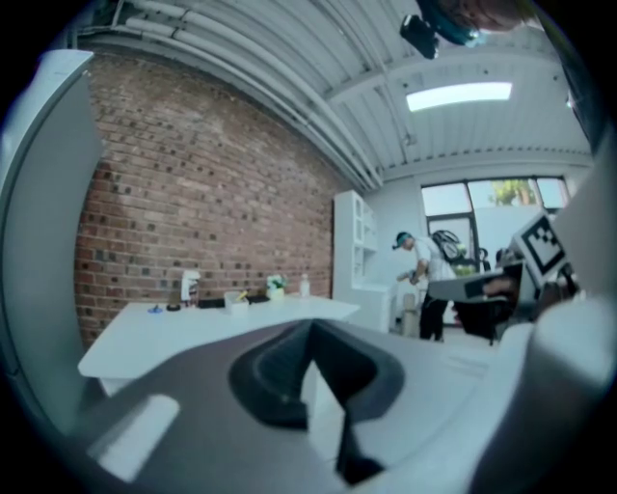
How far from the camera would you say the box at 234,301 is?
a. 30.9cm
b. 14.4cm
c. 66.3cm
c.
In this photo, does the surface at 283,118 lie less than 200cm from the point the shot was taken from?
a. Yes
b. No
a.
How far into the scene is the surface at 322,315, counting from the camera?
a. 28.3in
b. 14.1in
a.
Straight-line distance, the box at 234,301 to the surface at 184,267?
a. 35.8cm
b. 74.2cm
a.
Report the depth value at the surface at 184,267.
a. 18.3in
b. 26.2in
b.
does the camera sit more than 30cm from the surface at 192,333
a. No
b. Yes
b.
